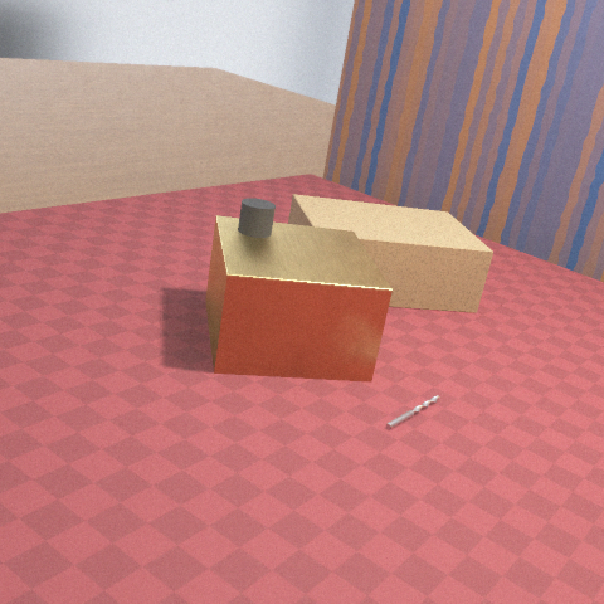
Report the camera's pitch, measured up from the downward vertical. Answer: 67 deg
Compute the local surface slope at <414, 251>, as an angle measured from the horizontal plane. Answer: 88 deg
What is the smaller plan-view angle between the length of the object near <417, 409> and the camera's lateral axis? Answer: 49 deg
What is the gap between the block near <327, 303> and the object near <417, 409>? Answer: 44 mm
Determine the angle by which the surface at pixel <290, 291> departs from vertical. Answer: 0 deg
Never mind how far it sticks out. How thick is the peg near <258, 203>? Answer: 27 mm
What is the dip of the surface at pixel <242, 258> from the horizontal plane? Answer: 0 deg
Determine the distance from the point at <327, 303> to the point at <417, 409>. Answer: 99 mm
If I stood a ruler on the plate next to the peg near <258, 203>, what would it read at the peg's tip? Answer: 24 mm
